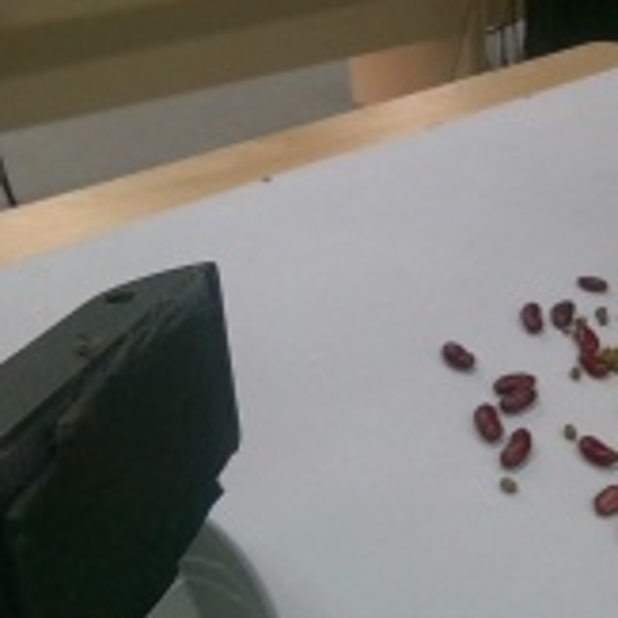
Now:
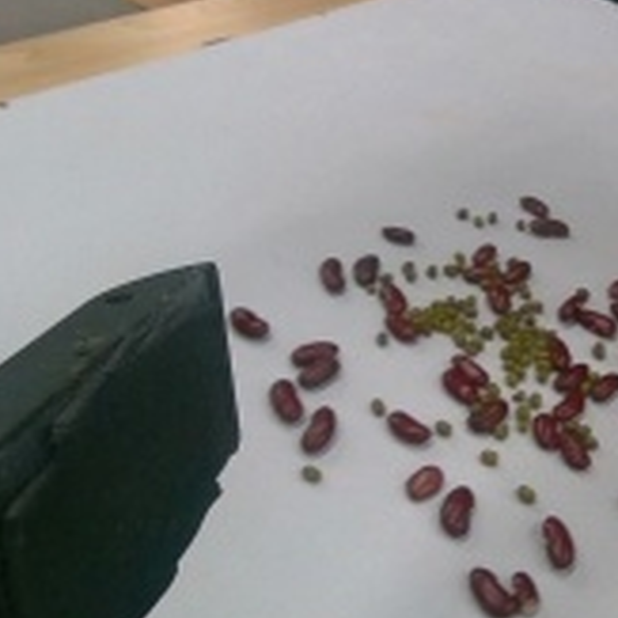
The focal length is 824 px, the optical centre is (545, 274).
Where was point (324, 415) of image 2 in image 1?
[521, 436]
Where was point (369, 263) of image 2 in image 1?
[565, 308]
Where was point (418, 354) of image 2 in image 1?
[609, 387]
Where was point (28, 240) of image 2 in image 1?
[283, 286]
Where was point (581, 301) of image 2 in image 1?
out of view
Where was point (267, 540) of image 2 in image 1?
[469, 538]
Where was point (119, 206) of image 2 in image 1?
[354, 259]
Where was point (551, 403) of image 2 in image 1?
out of view
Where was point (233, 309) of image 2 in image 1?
[445, 344]
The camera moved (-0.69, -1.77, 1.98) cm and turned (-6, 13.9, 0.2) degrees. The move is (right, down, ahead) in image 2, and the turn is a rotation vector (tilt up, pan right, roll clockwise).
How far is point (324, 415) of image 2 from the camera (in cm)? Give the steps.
In image 1: (521, 436)
Lens distortion: small
With the camera's turn undone = (521, 436) rotated by (6, -13.9, -0.2) degrees = (318, 352)
Shift in y = 352 - 415 = -63 px
Pixels from centre = 352 - 274 = 78 px
Depth = (focal length × move down - pixels from centre × move ahead) / shift = (824 × (-1.77) - 78 × 1.98) / (-63) = (-1458.48 - 154.44) / (-63) = -1612.92 / (-63) = 25.6 cm
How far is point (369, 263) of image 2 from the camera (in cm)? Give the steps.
In image 1: (565, 308)
Lens distortion: small
With the camera's turn undone = (565, 308) rotated by (6, -13.9, -0.2) degrees = (362, 221)
Shift in y = 221 - 263 = -42 px
Pixels from centre = 221 - 274 = -53 px
Depth = (focal length × move down - pixels from centre × move ahead) / shift = (824 × (-1.77) - (-53) × 1.98) / (-42) = (-1458.48 - (-104.94)) / (-42) = -1353.54 / (-42) = 32.2 cm
